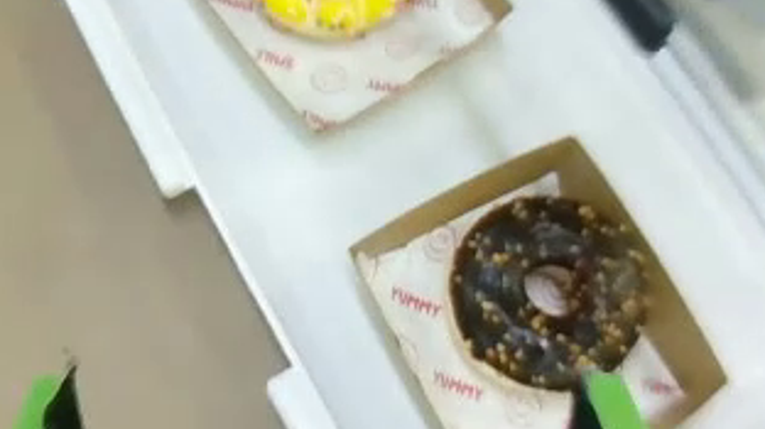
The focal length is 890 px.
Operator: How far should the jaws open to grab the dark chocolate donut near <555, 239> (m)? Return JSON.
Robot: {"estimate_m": 0.091}
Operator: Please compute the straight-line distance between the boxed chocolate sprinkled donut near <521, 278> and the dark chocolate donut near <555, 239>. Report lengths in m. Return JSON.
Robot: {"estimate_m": 0.025}
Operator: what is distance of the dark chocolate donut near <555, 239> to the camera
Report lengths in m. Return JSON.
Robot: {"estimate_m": 0.396}
